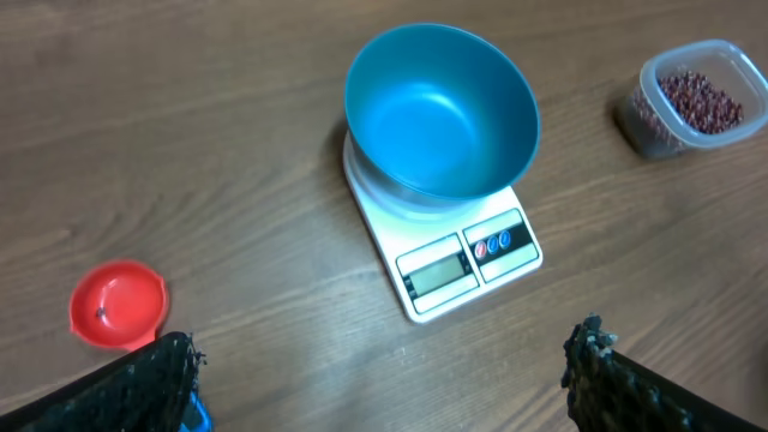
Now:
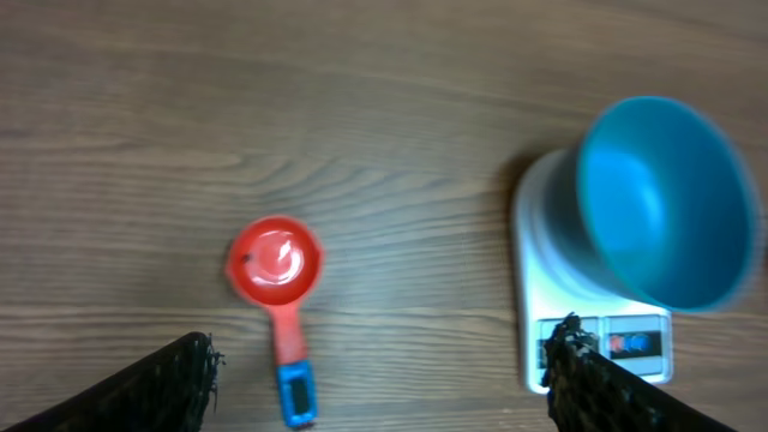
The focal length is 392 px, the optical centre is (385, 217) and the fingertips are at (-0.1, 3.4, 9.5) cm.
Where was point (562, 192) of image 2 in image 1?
[353, 144]
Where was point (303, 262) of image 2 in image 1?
[147, 295]
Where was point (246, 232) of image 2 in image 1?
[81, 290]
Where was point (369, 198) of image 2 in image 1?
[206, 216]
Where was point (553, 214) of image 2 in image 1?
[365, 163]
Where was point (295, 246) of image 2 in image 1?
[135, 284]
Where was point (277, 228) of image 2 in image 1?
[110, 275]
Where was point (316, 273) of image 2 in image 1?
[163, 300]
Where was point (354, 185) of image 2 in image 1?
[188, 210]
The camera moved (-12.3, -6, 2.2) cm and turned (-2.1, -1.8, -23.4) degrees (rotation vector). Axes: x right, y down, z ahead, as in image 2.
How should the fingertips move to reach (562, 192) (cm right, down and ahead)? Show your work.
Same point in image 1: (353, 144)
Lens distortion: small
Without the rotation = (353, 144) rotated by (2.1, 1.8, 23.4) degrees = (400, 125)
Disparity in x = 400 - 562 = -162 px
Pixels from centre = 400 - 385 = 15 px
Depth = (focal length * move right - pixels from centre * move ahead) / disparity = (392 * (-12.3) - 15 * 2.2) / (-162) = (-4821.6 - 33) / (-162) = -4854.6 / (-162) = 30.0 cm
Right of the camera = (x - centre x) * depth / focal length = (562 - 385) * 30.0 / 392 = 13.5 cm
Down from the camera = (y - centre y) * depth / focal length = (192 - 217) * 30.0 / 392 = -1.9 cm
Offset = (right, down, depth) - fingertips = (13.5, -1.9, 30.0) - (-0.1, 3.4, 9.5) = (13.6, -5.3, 20.5) cm
Is that point where the fingertips would close? no
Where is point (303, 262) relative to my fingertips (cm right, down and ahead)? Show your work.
Same point in image 1: (147, 295)
Lens distortion: small
Without the rotation = (147, 295) rotated by (2.1, 1.8, 23.4) degrees = (156, 183)
Disparity in x = 156 - 303 = -147 px
Pixels from centre = 156 - 385 = -229 px
Depth = (focal length * move right - pixels from centre * move ahead) / disparity = (392 * (-12.3) - (-229) * 2.2) / (-147) = (-4821.6 - (-503.8)) / (-147) = -4317.8 / (-147) = 29.4 cm
Right of the camera = (x - centre x) * depth / focal length = (303 - 385) * 29.4 / 392 = -6.1 cm
Down from the camera = (y - centre y) * depth / focal length = (262 - 217) * 29.4 / 392 = 3.4 cm
Offset = (right, down, depth) - fingertips = (-6.1, 3.4, 29.4) - (-0.1, 3.4, 9.5) = (-6.0, 0.0, 19.9) cm
Is that point where the fingertips would close? no
